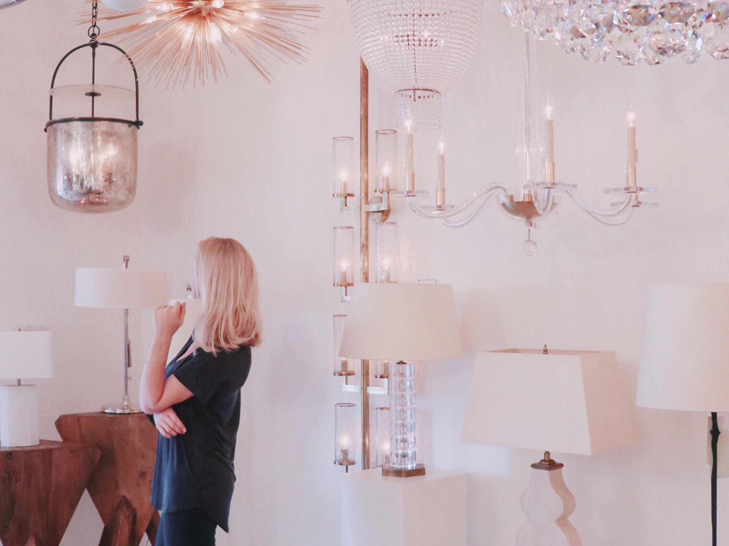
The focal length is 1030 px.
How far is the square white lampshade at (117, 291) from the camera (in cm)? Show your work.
Endpoints: (75, 287), (170, 289)
Real span ≈ 38.0 cm
Span in the image = sqrt((170 - 75)^2 + (289 - 287)^2) = 95 px
Distance = focal length * real span / span in the image = 1030 * 38.0 / 95 = 412.0 cm
